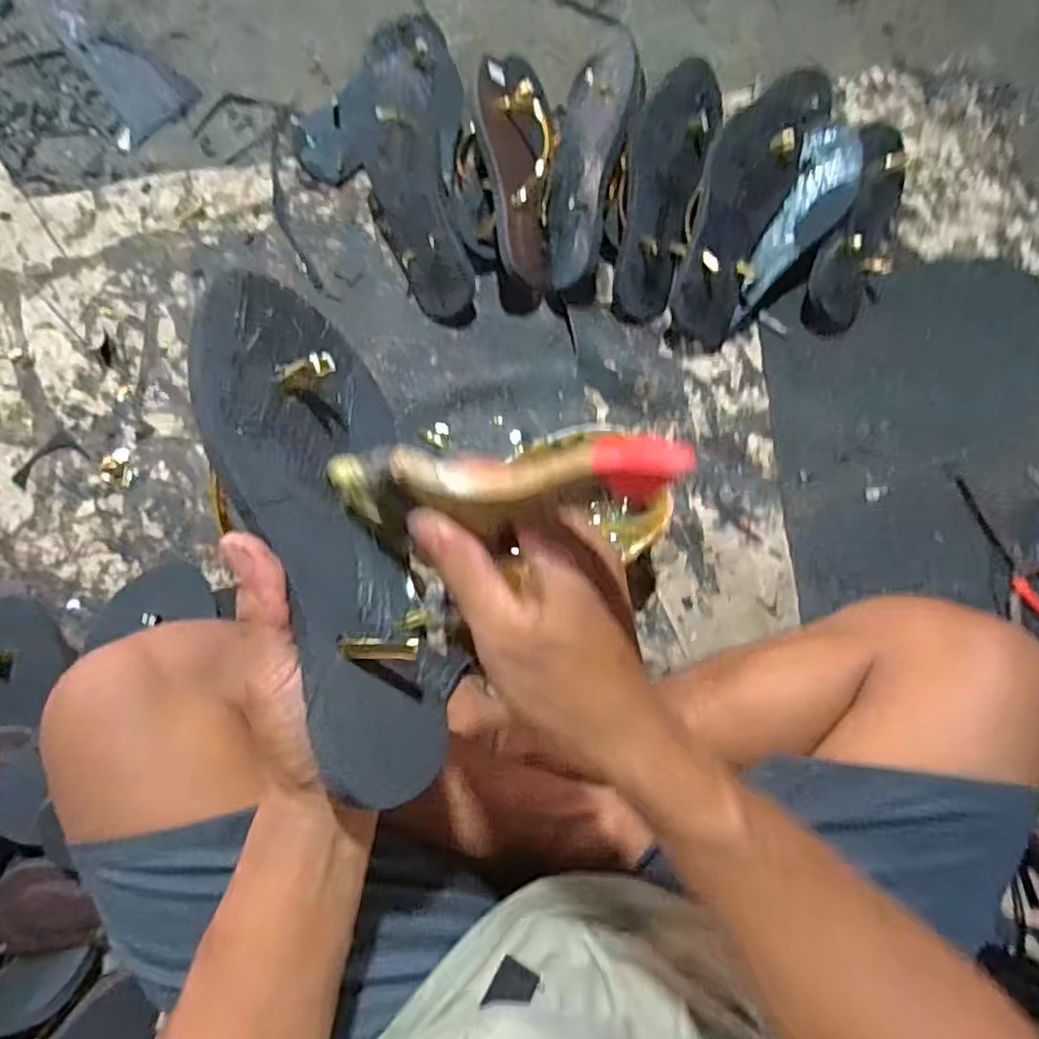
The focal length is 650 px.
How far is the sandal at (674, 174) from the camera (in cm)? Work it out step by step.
Endpoints: (698, 57), (619, 320)
True size ≈ 27.7 cm
Size in the image = √((698 − 619)² + (320 − 57)²) = 275 px
Depth = focal length × true size ÷ size in the image = 650 × 27.7 ÷ 275 = 65.5 cm
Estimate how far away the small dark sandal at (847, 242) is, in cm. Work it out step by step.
Endpoints: (894, 126), (820, 336)
True size ≈ 23.6 cm
Size in the image = √((894 − 820)² + (336 − 126)²) = 223 px
Depth = focal length × true size ÷ size in the image = 650 × 23.6 ÷ 223 = 68.8 cm
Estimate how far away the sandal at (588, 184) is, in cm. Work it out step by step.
Endpoints: (625, 38), (556, 294)
True size ≈ 26.9 cm
Size in the image = √((625 − 556)² + (294 − 38)²) = 265 px
Depth = focal length × true size ÷ size in the image = 650 × 26.9 ÷ 265 = 66.0 cm
